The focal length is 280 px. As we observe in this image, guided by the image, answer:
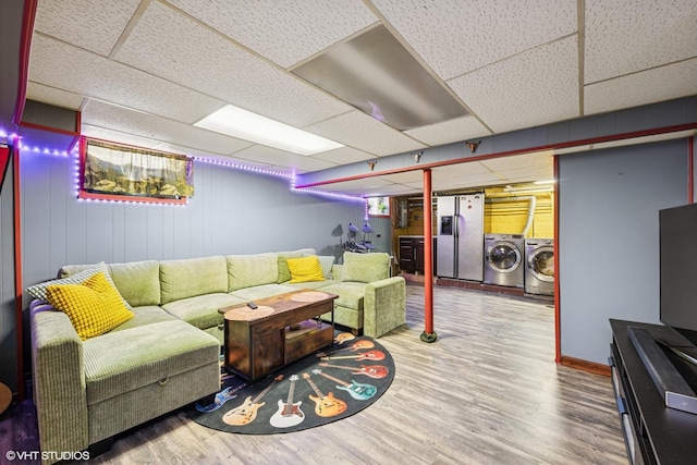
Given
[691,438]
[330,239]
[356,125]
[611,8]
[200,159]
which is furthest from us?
[330,239]

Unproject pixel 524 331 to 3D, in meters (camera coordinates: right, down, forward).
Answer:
(2.27, 1.28, 3.62)

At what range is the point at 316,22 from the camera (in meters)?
1.25

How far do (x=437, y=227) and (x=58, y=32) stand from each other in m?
6.51

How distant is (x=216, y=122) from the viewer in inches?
98.7

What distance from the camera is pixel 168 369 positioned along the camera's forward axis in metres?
1.85

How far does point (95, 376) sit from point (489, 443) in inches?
93.5

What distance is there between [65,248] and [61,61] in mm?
2064

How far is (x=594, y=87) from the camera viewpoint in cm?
182

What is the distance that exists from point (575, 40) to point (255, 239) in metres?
4.15

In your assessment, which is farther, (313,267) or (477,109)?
(313,267)

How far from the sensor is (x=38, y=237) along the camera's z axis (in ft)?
8.59

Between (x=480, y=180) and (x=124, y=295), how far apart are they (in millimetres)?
4912

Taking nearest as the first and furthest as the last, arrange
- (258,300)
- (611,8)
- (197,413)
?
(611,8) → (197,413) → (258,300)

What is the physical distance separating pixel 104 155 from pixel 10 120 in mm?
1584

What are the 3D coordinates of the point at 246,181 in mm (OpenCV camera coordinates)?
(-1562, -785, 4305)

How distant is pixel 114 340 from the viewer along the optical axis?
1971 mm

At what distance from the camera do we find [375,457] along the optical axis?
162 centimetres

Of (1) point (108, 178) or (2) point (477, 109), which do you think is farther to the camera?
(1) point (108, 178)

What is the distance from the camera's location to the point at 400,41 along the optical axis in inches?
54.6

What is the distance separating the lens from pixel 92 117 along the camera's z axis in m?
2.33

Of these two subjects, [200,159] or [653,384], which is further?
[200,159]

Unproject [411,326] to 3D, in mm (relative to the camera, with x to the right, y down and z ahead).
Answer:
(857, 1281, 3840)
